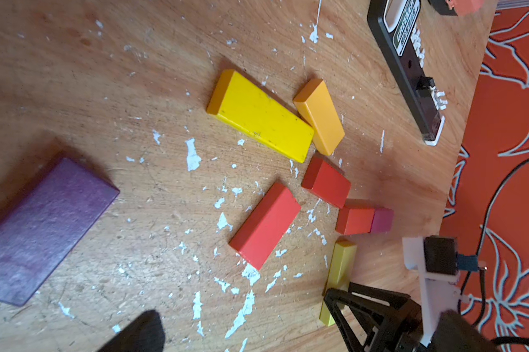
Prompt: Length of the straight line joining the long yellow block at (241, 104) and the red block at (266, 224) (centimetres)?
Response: 8.9cm.

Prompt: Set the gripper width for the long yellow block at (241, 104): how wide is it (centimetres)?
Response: 3.0cm.

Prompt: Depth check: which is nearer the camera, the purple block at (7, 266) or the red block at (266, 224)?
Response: The purple block.

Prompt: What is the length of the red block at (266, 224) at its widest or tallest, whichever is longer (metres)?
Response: 0.060m.

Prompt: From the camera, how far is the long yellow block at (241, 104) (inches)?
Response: 7.2in.

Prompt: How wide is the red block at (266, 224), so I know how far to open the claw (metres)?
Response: 0.032m.

